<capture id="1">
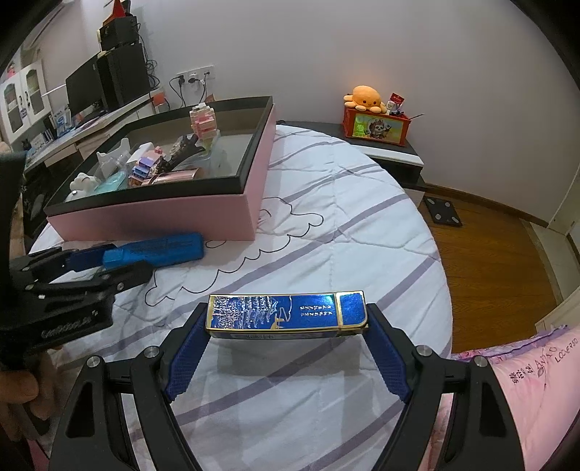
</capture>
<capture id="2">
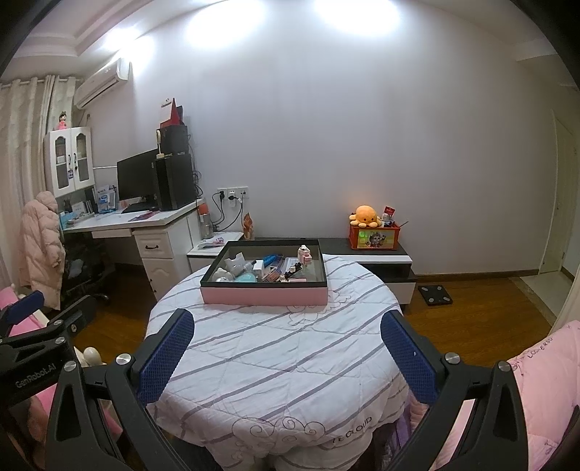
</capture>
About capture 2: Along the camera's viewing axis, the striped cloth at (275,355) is 13.6 inches out.
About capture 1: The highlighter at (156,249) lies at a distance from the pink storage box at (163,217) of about 1.0 inches.
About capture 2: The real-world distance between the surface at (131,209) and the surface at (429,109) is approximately 96.9 inches.
